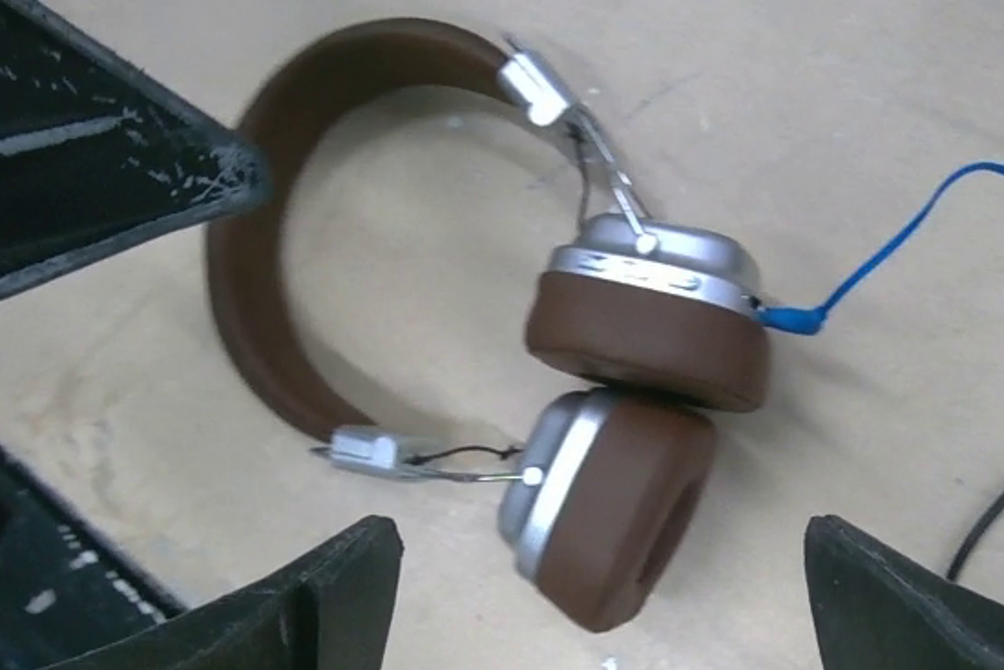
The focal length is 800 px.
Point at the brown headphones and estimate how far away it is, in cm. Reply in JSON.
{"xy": [641, 324], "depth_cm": 21.6}
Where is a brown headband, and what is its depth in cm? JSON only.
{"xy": [376, 59], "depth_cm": 27.9}
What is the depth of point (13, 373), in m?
0.342
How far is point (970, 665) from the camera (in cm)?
8.4
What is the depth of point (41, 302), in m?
0.337
